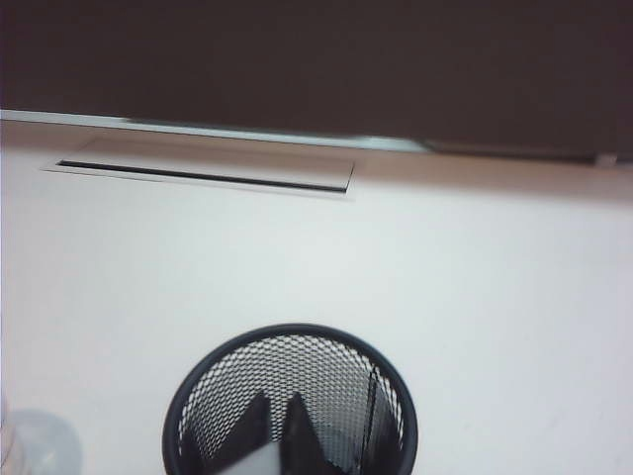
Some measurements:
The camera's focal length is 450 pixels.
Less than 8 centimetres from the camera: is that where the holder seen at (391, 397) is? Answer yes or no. No
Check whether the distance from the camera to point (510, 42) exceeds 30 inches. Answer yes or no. No
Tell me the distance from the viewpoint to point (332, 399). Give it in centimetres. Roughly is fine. Approx. 19 centimetres
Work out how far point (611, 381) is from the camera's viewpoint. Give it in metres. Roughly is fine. Approx. 0.28 metres
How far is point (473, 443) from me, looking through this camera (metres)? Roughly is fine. Approx. 0.25 metres
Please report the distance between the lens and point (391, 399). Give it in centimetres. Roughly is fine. Approx. 16 centimetres
